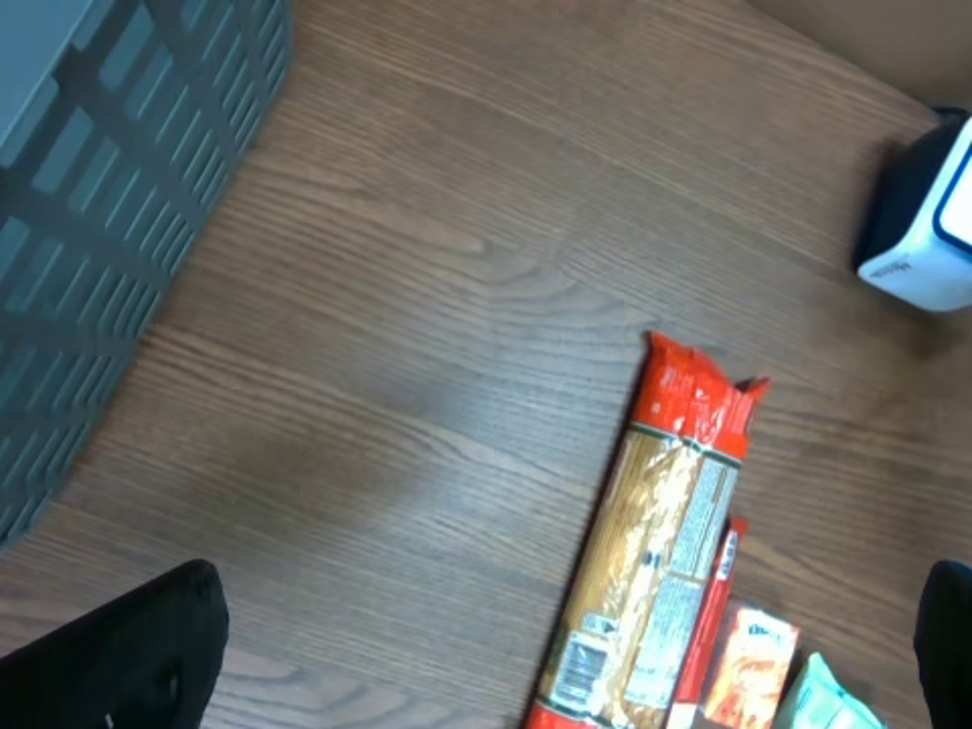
Lining my fingers up with the basket near column 53, row 244 takes a sideways move of sixteen centimetres to the left.
To be level with the basket near column 53, row 244, the gripper must still advance thirteen centimetres.
